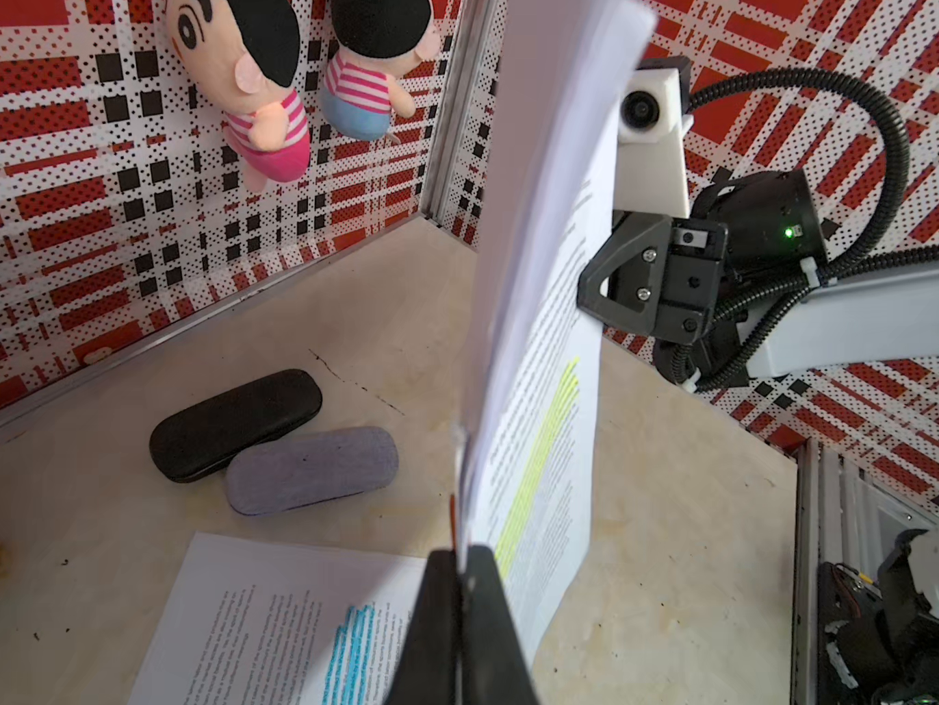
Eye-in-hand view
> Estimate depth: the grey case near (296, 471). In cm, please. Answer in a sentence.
The grey case near (296, 471) sits 43.0 centimeters from the camera.
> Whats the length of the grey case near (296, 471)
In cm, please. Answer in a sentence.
Tip to tip, the grey case near (296, 471) measures about 15.7 centimeters.
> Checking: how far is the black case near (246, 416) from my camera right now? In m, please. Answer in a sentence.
In this image, the depth of the black case near (246, 416) is roughly 0.458 meters.
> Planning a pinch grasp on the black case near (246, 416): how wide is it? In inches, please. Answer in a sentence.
The width across the black case near (246, 416) works out to 2.3 inches.
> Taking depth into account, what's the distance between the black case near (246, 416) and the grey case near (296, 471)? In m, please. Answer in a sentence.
The actual distance between the black case near (246, 416) and the grey case near (296, 471) is close to 0.078 meters.
